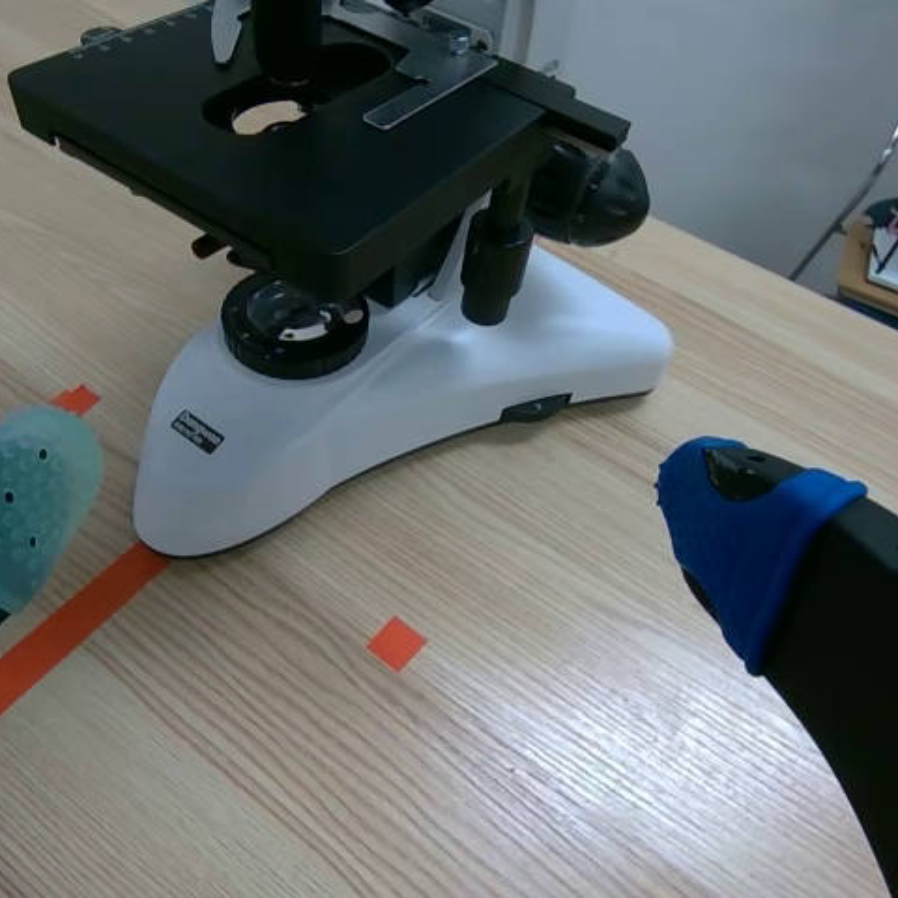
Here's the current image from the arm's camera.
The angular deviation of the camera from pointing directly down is 39°.
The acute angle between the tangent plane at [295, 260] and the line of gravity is 9°.
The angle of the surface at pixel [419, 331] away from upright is 65°.
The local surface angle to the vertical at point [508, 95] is 88°.
